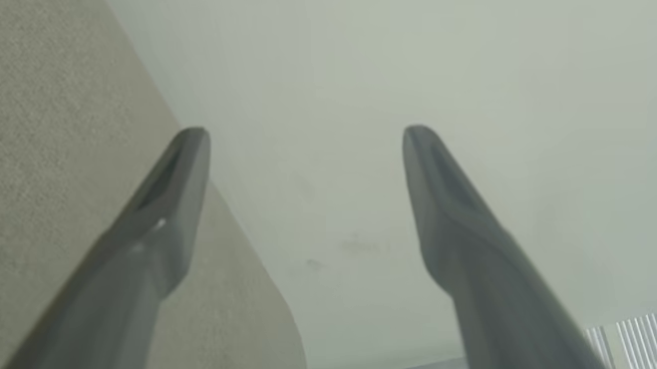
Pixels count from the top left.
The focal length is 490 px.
If you measured from the camera, would point (382, 36) or point (653, 82) be closer?

point (382, 36)

From where this photo was taken, how far away is point (248, 96)?

67 cm

In this picture, how far from the camera is point (486, 1)?

61 cm

Give me the depth of point (534, 74).

71 cm

